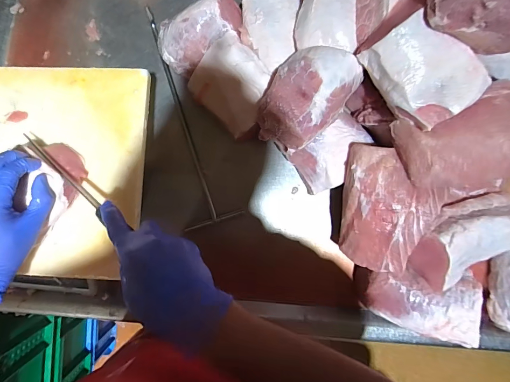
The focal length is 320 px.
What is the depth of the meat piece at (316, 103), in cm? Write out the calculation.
Edge pixels: (337, 48), (274, 142)
Physical span ≈ 18.1 cm
Span in pixels = √((337 − 274)² + (142 − 48)²) = 113 px
Depth = focal length × physical span / span in pixels = 320 × 18.1 / 113 = 51.3 cm
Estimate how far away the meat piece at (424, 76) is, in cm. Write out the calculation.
Edge pixels: (392, 29), (455, 114)
Physical span ≈ 15.2 cm
Span in pixels = √((455 − 392)² + (114 − 29)²) = 106 px
Depth = focal length × physical span / span in pixels = 320 × 15.2 / 106 = 45.9 cm
